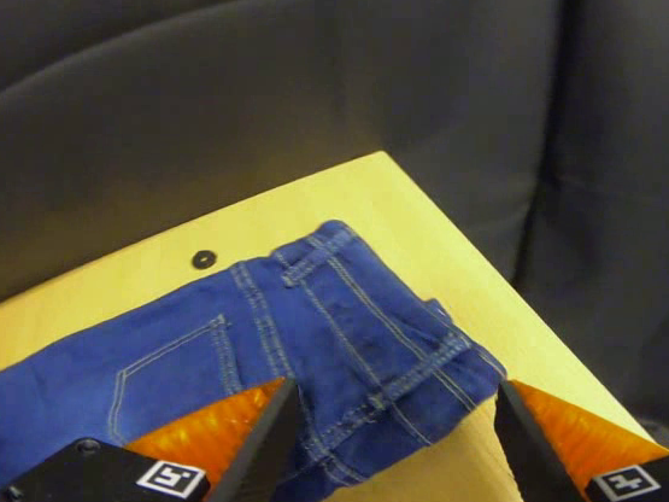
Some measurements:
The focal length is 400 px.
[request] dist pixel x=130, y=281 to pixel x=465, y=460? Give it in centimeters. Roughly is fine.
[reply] 34
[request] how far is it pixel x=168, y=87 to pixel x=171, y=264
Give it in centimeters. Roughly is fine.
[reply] 19
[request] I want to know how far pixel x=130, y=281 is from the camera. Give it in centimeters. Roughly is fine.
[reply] 35
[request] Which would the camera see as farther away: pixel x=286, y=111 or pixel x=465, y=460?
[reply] pixel x=286, y=111
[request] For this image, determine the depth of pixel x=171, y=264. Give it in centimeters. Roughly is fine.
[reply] 36
